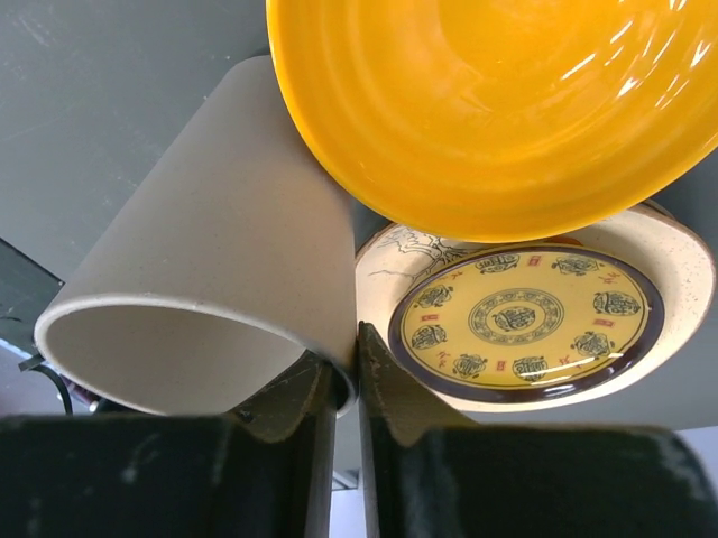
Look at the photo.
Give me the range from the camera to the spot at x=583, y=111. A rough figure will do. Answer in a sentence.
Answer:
The camera is separated from the spot at x=583, y=111 by 14 cm.
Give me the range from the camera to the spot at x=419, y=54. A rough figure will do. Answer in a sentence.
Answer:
The camera is separated from the spot at x=419, y=54 by 14 cm.
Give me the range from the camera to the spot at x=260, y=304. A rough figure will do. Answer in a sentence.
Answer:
The camera is separated from the spot at x=260, y=304 by 10 cm.
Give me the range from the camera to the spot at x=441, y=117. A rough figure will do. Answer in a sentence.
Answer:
The camera is separated from the spot at x=441, y=117 by 15 cm.
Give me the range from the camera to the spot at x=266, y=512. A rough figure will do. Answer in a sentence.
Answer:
The camera is separated from the spot at x=266, y=512 by 5 cm.
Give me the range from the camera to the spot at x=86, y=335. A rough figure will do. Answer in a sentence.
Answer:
The camera is separated from the spot at x=86, y=335 by 13 cm.
